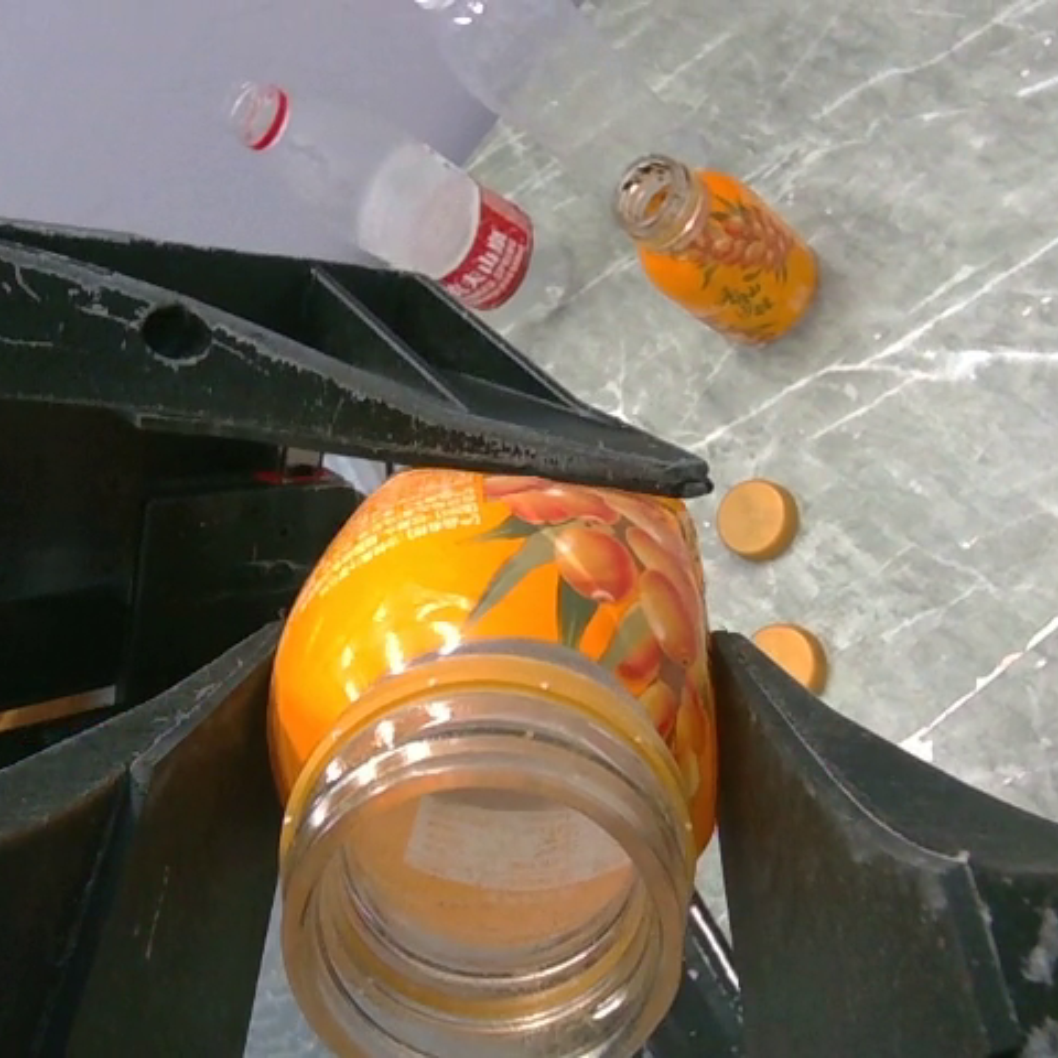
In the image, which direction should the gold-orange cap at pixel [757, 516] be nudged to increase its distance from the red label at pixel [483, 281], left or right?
right
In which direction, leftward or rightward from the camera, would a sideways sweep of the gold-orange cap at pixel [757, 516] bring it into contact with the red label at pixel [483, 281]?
leftward
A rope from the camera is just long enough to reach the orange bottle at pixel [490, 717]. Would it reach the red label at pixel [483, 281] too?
no
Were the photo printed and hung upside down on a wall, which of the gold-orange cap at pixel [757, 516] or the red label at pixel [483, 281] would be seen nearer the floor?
the red label
